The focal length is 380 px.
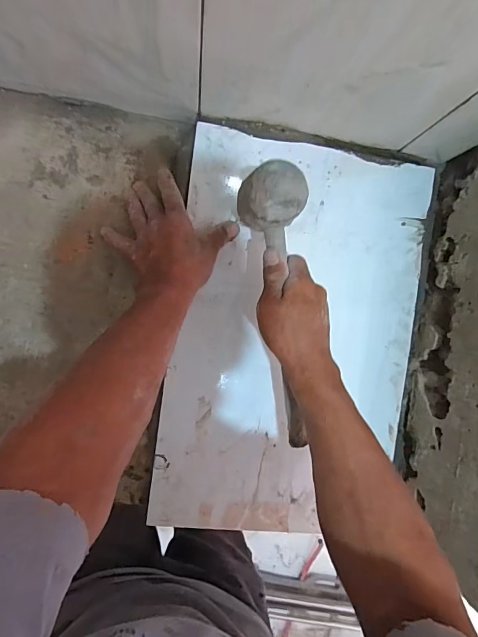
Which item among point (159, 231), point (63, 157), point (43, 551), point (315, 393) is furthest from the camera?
point (63, 157)

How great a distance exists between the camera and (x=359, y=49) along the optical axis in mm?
307

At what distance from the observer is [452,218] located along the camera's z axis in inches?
18.23

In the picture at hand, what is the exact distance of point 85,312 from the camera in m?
0.466

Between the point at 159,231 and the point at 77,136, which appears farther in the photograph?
the point at 77,136

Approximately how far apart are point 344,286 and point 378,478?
0.828ft

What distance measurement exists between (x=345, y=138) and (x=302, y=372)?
31.0 cm

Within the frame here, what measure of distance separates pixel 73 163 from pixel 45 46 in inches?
4.98

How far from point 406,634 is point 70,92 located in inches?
23.06

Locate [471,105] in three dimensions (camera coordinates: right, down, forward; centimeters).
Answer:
(22.4, -20.5, 36.2)

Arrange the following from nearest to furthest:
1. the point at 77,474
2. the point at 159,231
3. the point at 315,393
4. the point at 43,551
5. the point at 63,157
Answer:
the point at 43,551, the point at 77,474, the point at 315,393, the point at 159,231, the point at 63,157

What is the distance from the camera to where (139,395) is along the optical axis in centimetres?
29.2

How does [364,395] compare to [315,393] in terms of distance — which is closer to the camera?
[315,393]

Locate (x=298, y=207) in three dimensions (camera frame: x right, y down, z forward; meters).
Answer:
(0.054, -0.101, 0.342)

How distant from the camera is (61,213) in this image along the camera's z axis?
1.500ft

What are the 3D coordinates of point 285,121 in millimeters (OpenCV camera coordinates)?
(54, -231, 441)

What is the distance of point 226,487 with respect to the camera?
1.535 ft

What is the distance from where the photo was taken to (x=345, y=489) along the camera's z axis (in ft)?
1.005

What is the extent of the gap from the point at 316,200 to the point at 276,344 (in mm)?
223

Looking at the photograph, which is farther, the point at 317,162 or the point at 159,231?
the point at 317,162

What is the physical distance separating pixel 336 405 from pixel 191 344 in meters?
0.200

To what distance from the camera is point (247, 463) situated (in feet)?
1.545

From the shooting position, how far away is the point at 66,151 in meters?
0.457
